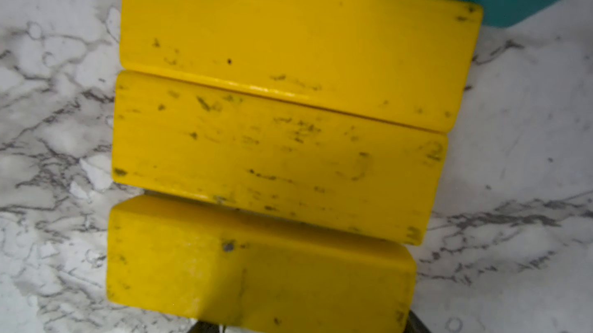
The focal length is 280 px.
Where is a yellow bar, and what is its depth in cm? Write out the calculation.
Position in the image: (348, 45)
Edge pixels: (122, 0), (468, 69)
Size in the image = √((468 − 122)² + (69 − 0)²) = 353 px
Actual size ≈ 8.8 cm
Distance = focal length × actual size ÷ size in the image = 280 × 8.8 ÷ 353 = 7.0 cm
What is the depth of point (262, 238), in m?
0.077
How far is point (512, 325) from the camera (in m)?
0.095
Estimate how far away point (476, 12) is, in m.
0.066
